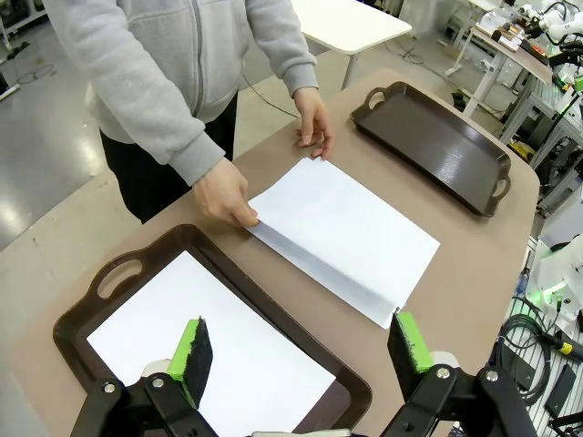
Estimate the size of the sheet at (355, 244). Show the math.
Physical size ≈ 30.6 cm
Edges: (273, 185), (413, 286)
Apparent size = √((413 − 273)² + (286 − 185)²) = 173 px
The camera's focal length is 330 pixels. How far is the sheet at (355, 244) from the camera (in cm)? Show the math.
Depth = focal length × physical size / apparent size = 330 × 30.6 / 173 = 58.4 cm
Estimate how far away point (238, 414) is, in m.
0.377
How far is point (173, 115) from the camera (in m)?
0.414
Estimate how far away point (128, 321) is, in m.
0.419
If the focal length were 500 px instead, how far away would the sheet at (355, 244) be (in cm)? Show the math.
Depth = focal length × physical size / apparent size = 500 × 30.6 / 173 = 88.4 cm
